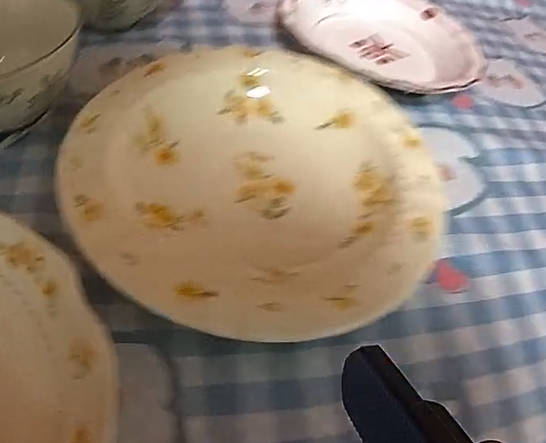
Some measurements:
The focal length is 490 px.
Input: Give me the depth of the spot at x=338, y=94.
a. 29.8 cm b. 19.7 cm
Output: a.
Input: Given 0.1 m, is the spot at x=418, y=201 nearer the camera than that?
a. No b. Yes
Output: a.
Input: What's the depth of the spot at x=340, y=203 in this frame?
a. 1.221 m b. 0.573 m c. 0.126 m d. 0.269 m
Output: d.
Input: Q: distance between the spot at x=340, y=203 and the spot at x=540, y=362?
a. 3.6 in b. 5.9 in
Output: b.
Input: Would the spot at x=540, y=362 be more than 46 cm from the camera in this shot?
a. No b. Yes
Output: a.
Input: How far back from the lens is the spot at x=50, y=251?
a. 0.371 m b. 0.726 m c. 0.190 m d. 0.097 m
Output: c.
